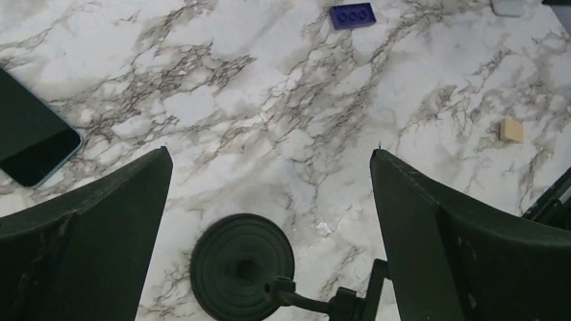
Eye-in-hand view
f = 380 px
How close are the fingertips to the blue brick located at (355, 15), distance-wise? No need to be exact.

The blue brick located at (355, 15) is located 42 cm from the end effector's fingertips.

State the lateral offset of the phone located at (21, 135) with respect to the gripper tips. No need to be exact.

Centering the tool tip on the phone located at (21, 135) calls for a sideways translation of 26 cm left.

Measured only along the gripper's pointing direction, how far away from the fingertips is the phone located at (21, 135)? No need to be exact.

The phone located at (21, 135) lies ahead of the gripper tips, along the gripper axis, by 14 cm.

